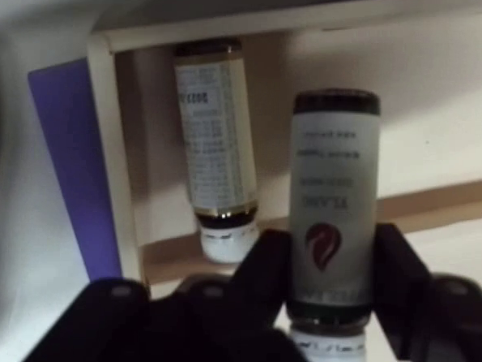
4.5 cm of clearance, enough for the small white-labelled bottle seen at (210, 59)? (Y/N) Y
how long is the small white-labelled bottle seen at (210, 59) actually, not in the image 8.1 cm
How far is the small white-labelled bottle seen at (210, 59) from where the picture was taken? 19.9 cm
